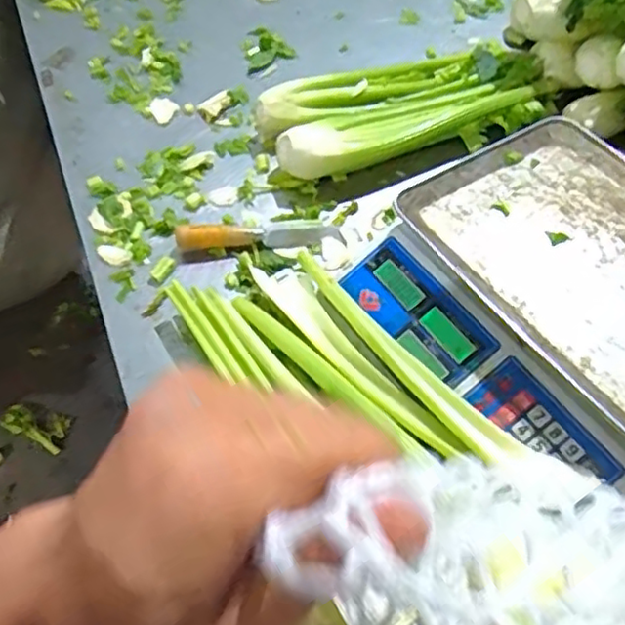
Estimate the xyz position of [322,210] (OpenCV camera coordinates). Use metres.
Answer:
(0.012, -0.118, 0.769)

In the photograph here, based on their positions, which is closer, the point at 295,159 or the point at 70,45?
the point at 295,159

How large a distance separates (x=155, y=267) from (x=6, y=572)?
0.553 m

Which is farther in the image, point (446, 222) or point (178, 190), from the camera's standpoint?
point (178, 190)

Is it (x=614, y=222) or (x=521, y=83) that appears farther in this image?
(x=521, y=83)

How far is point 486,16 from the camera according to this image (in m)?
0.999

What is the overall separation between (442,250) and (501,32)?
52.7 centimetres

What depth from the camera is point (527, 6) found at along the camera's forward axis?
79.4 centimetres

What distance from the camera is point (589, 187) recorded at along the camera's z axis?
65.9 cm

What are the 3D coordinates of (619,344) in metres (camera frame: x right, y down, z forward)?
(0.252, 0.026, 0.547)

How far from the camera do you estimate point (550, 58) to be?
853 mm

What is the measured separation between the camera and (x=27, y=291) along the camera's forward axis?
1496mm

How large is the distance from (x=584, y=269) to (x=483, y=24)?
550mm

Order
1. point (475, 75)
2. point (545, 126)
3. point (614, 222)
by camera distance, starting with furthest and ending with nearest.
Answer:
1. point (475, 75)
2. point (545, 126)
3. point (614, 222)

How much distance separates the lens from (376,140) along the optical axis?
0.777 m

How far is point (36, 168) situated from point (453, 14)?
2.719 feet

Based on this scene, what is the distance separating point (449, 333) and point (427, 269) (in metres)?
0.067

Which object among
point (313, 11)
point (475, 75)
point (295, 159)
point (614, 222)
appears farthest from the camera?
point (313, 11)

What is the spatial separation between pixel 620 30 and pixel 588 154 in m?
0.198

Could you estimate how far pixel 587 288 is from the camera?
581 mm

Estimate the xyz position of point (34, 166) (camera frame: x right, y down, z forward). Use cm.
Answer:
(-54.1, -28.4, 129.9)

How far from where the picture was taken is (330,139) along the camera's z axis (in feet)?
2.523

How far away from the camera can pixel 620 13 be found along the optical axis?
75.9 cm
